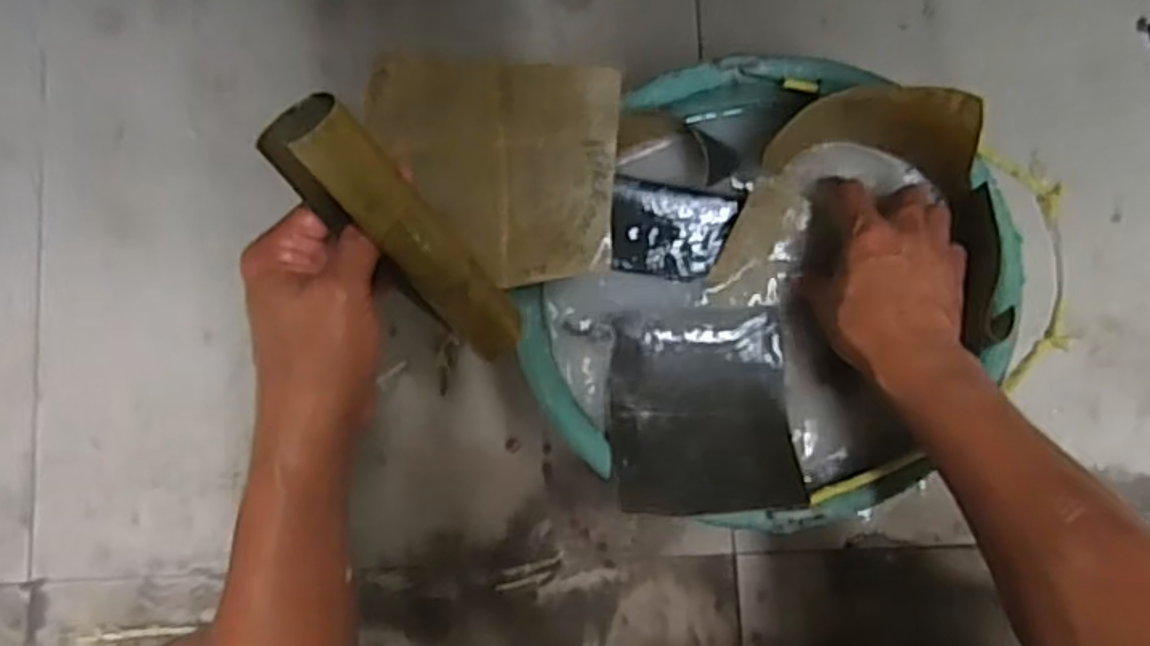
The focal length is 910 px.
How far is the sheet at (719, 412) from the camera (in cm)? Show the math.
Edge pixels: (707, 307), (707, 514)
True size ~ 13.0 cm
Size in the image = 514 - 307 = 207 px
Distance from the camera = focal length * true size / size in the image = 910 * 13.0 / 207 = 57.1 cm
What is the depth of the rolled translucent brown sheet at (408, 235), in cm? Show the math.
Edge pixels: (286, 109), (499, 354)
True size ~ 14.4 cm
Size in the image = sqrt((499 - 286)**2 + (354 - 109)**2) = 325 px
Distance from the camera = focal length * true size / size in the image = 910 * 14.4 / 325 = 40.3 cm
